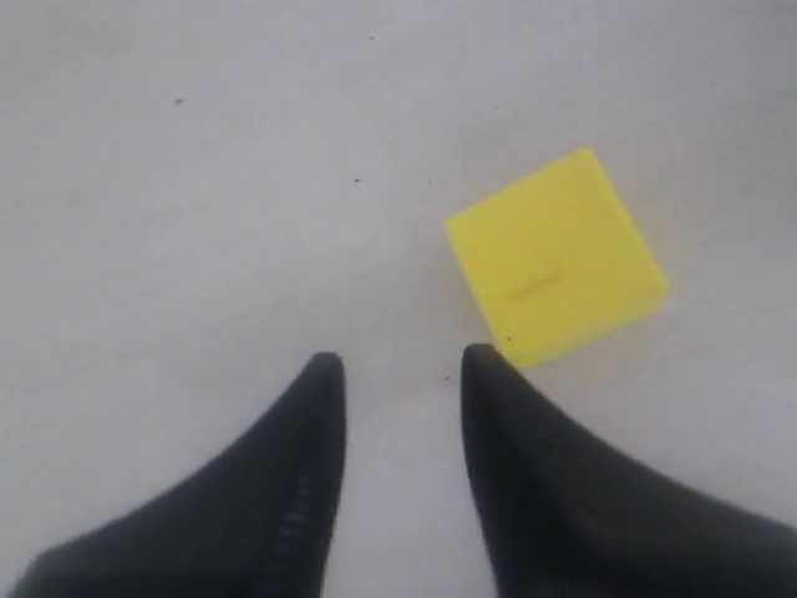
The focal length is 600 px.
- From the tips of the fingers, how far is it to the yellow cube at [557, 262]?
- The straight-line distance between the gripper tips and the yellow cube at [557, 262] is 125 mm.
